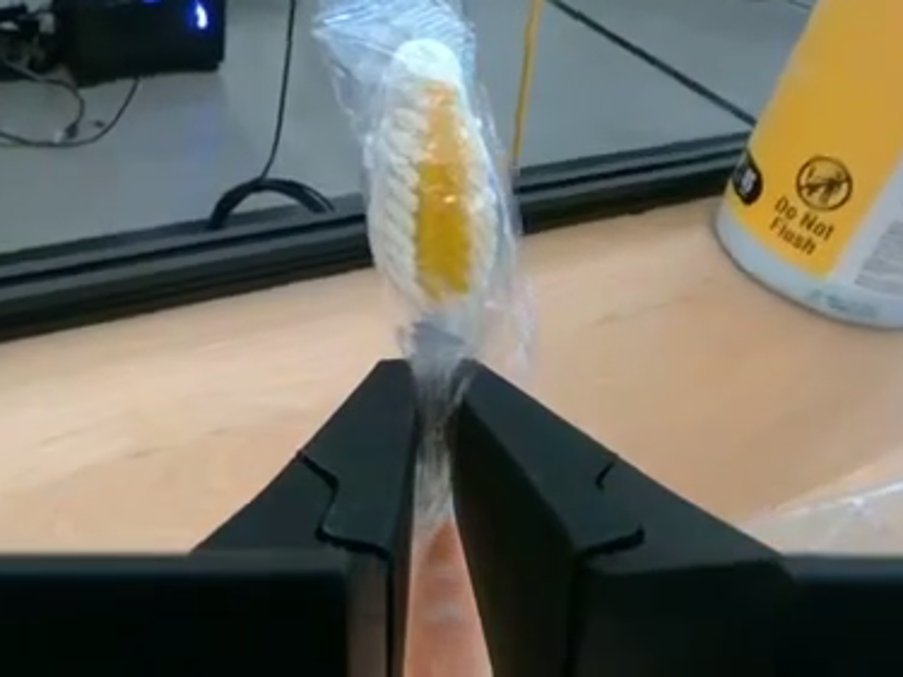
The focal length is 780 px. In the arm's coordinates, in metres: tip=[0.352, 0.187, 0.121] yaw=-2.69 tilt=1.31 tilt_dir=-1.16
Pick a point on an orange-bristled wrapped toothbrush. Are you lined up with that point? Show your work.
Orange-bristled wrapped toothbrush: at (432, 205)
Spot straight below the gripper: (425, 387)
Offset right in the picture: about -0.005 m
Offset up in the picture: about 0.004 m
Picture right, in the arm's axes = (cos(yaw), sin(yaw)) = (cos(-2.69), sin(-2.69)) = (-0.900, -0.436)
Picture up, in the arm's axes = (-sin(yaw), cos(yaw)) = (0.436, -0.900)
Move = offset right * picture right + offset up * picture up = -0.005 * (-0.900, -0.436) + 0.004 * (0.436, -0.900) = (0.006, -0.001) m
New position = tip + move = (0.352, 0.187) + (0.006, -0.001) = (0.358, 0.186) m
Distance to move = sqrt(0.006^2 + (-0.001)^2) = 0.006 m
Lined up (within 0.02 m)? 0.006 < 0.02, so yes
